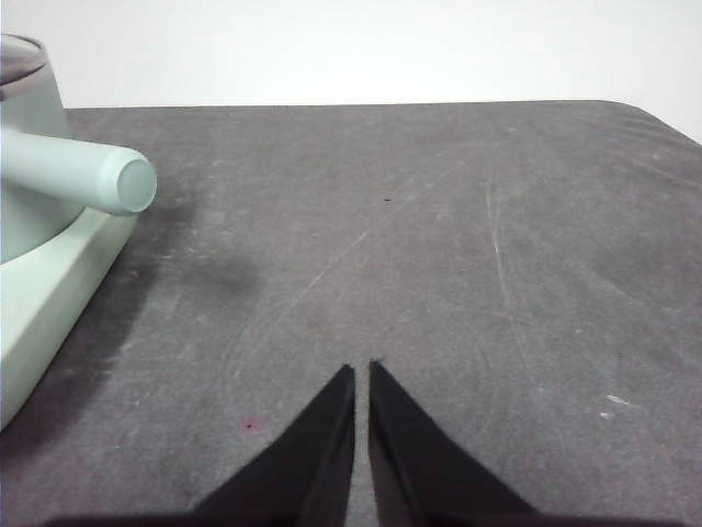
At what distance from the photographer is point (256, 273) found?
0.35 metres

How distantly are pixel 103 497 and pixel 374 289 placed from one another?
19.4 cm

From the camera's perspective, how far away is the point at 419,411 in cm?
9.6

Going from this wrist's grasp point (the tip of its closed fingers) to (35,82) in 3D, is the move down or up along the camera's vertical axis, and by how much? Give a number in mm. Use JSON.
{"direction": "up", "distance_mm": 125}

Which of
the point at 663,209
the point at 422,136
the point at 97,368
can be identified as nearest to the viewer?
the point at 97,368

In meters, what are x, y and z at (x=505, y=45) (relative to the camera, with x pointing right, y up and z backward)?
(0.192, 0.287, -0.659)

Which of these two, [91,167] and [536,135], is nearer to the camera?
[91,167]

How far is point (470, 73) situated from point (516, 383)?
52.0cm

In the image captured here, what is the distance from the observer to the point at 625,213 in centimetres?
43.9

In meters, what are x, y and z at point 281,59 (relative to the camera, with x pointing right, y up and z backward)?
(-0.104, 0.267, -0.655)

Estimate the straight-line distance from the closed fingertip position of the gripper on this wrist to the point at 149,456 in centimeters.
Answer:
16.2

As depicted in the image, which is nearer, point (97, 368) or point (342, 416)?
point (342, 416)

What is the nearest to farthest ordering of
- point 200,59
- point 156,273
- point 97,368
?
1. point 97,368
2. point 156,273
3. point 200,59

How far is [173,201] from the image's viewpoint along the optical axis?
0.45 meters

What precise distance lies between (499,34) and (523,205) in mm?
323

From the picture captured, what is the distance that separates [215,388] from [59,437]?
75 millimetres

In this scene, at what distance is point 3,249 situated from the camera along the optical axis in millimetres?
263

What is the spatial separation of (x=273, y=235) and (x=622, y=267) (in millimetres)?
267

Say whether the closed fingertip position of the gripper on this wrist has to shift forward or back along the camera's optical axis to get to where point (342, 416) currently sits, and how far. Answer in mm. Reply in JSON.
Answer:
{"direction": "back", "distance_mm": 29}

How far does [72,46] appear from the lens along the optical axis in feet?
2.08

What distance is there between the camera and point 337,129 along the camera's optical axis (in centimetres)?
61.0

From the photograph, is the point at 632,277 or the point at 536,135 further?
the point at 536,135

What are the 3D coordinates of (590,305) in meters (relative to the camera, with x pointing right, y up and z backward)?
(0.154, -0.029, -0.331)

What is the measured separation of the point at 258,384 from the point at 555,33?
616 mm

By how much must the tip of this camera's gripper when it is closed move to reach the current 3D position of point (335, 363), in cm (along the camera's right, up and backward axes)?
(-1.5, -2.9, -16.1)

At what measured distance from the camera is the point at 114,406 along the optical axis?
25.7cm

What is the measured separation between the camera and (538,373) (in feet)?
0.92
